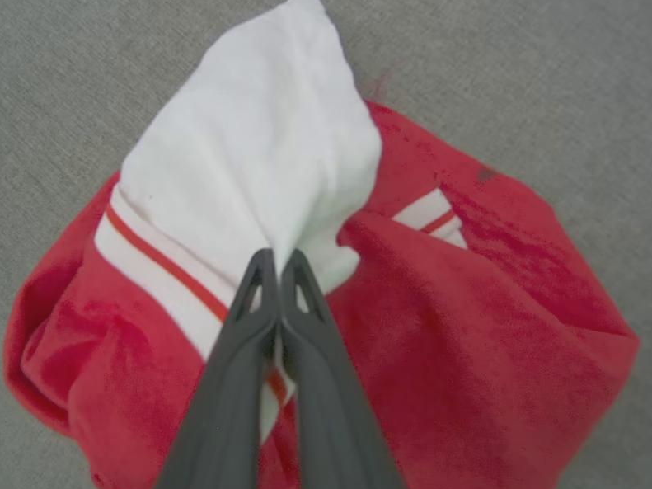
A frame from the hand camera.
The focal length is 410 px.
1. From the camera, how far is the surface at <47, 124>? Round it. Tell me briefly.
7 inches from the camera.
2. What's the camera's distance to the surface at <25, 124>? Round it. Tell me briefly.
Approximately 7 inches.
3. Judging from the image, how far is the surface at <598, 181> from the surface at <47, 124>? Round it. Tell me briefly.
Just about 10 inches.
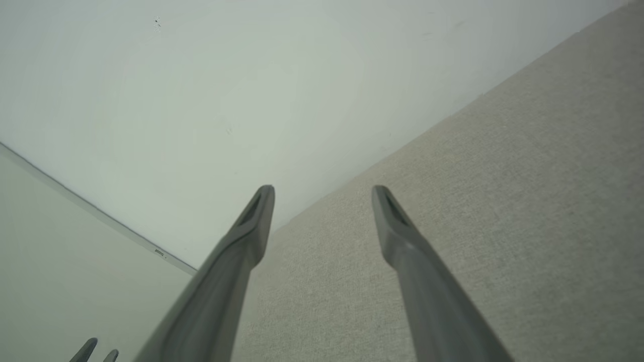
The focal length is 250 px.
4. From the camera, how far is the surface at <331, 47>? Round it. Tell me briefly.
20 inches from the camera.
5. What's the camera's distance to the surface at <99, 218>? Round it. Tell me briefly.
Approximately 36 inches.
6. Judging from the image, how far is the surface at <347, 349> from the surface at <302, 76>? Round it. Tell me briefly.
Just about 20 inches.
